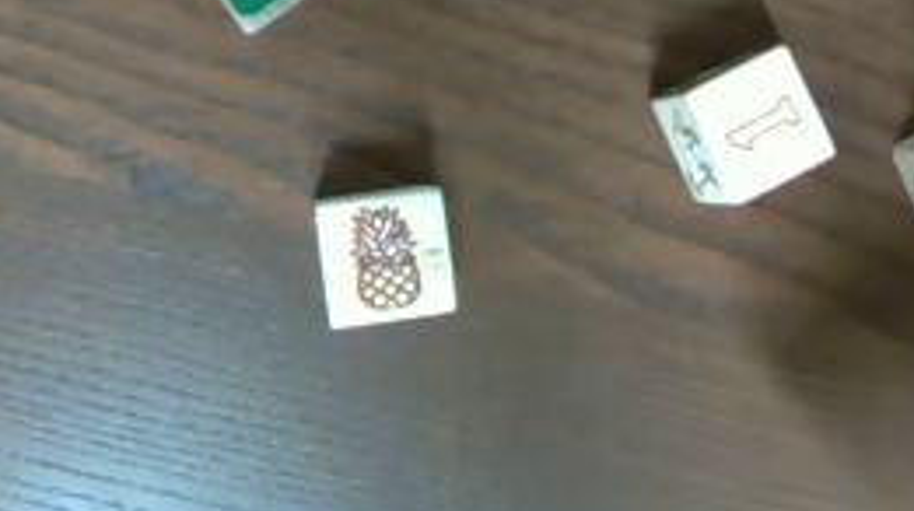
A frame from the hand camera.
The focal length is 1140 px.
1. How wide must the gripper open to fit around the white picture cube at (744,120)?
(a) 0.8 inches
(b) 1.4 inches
b
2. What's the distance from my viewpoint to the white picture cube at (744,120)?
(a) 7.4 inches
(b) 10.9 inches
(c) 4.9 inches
b
